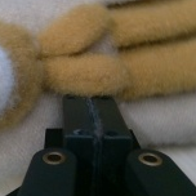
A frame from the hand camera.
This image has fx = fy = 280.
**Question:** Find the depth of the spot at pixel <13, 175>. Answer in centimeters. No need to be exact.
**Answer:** 9 centimeters.

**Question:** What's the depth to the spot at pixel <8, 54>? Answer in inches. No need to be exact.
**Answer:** 3 inches.

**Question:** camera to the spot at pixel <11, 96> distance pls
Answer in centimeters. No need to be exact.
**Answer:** 8 centimeters.

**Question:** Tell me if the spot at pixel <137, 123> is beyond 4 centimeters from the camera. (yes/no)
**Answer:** Yes.

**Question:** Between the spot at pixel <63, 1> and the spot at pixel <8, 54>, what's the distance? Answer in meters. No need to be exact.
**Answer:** 0.04 meters.

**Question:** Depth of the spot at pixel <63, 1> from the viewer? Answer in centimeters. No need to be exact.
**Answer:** 10 centimeters.

